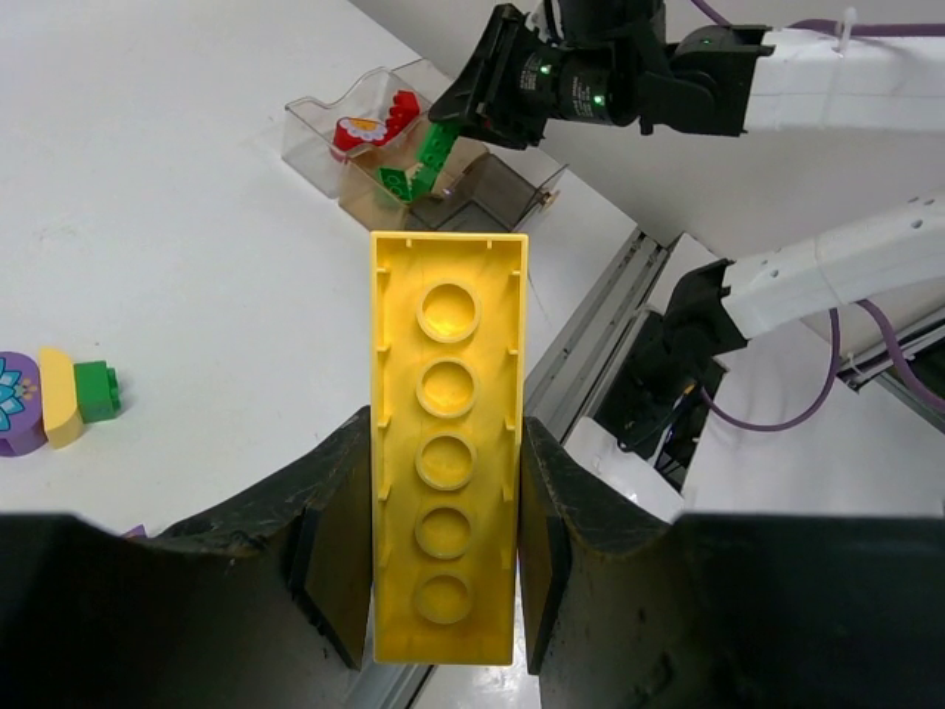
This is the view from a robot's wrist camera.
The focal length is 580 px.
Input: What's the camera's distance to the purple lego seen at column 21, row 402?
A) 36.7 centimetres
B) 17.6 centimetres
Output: A
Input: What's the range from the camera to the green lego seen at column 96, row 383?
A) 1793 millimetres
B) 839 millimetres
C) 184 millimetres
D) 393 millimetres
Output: D
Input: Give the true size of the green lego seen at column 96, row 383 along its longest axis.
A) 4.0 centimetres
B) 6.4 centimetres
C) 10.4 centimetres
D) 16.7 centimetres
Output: A
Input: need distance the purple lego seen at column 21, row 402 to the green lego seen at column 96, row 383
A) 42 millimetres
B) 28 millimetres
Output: A
